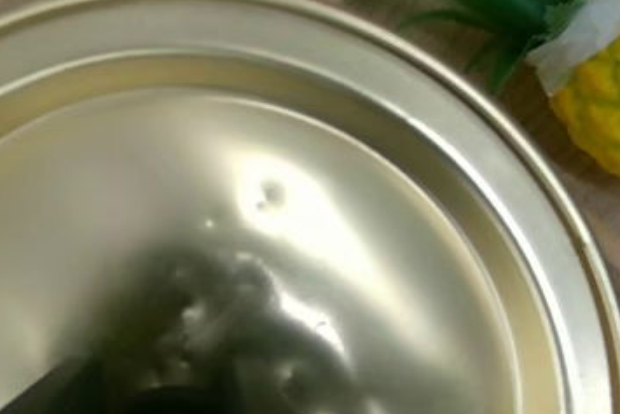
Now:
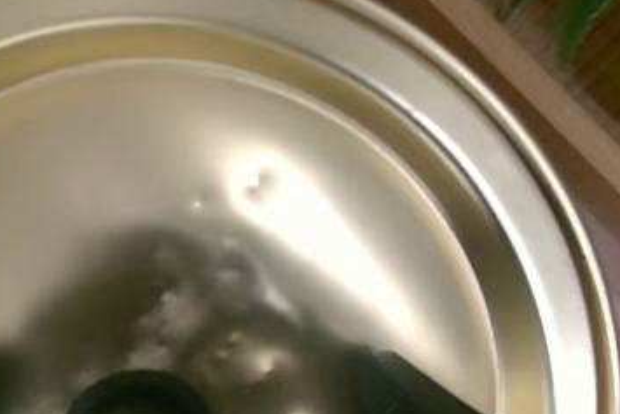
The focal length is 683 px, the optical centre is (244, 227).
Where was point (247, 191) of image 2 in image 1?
[257, 207]
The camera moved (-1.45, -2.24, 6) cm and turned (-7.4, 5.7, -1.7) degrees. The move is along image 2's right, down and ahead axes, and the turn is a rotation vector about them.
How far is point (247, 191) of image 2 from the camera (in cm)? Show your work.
Match in image 1: (257, 207)
Lens distortion: small
Without the rotation = (257, 207) rotated by (7.4, -5.7, 1.7) degrees = (191, 117)
Disparity in y = 117 - 191 = -74 px
Pixels from centre = 117 - 227 = -110 px
Depth = (focal length * move down - pixels from centre * move ahead) / disparity = (683 * (-2.24) - (-110) * 6) / (-74) = (-1529.92 - (-660)) / (-74) = -869.92 / (-74) = 11.8 cm
